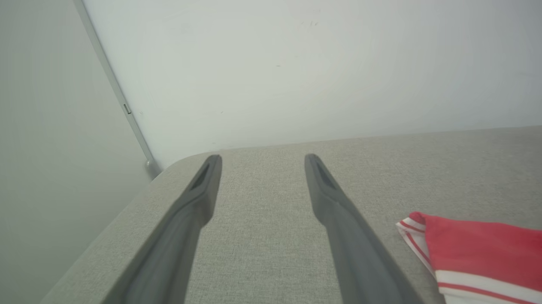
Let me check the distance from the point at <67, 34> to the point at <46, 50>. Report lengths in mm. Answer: ~85 millimeters.
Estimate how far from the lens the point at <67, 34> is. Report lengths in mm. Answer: ~567 millimeters.
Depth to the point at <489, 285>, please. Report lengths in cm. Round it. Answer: ~18 centimeters.
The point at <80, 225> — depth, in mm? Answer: ~601 millimeters.
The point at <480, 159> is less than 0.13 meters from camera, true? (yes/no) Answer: No.
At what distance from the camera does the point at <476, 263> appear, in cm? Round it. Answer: ~19 centimeters.
